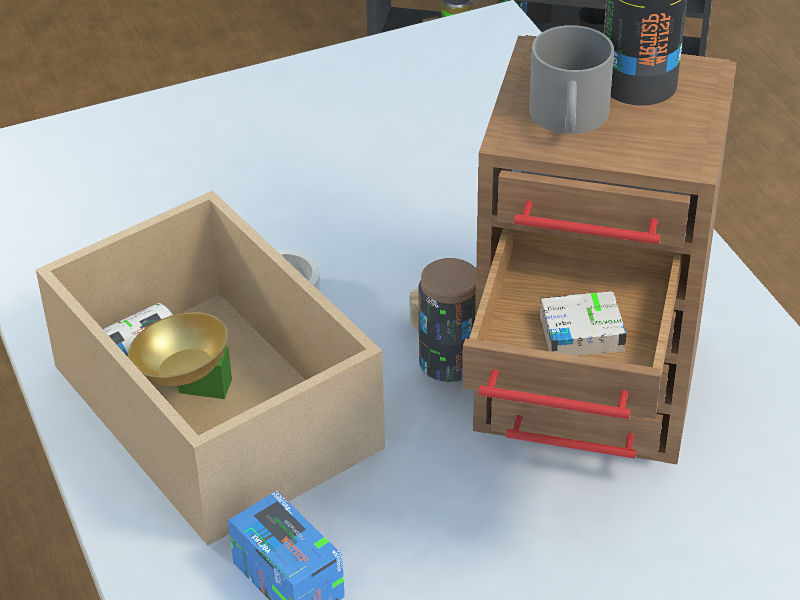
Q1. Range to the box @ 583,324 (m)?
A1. Approx. 1.92 m.

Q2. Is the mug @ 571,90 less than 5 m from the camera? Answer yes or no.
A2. Yes.

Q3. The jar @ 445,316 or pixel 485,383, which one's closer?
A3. Pixel 485,383.

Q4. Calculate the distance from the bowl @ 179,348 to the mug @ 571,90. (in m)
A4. Approx. 0.65 m.

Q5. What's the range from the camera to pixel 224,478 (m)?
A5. Approx. 2.04 m.

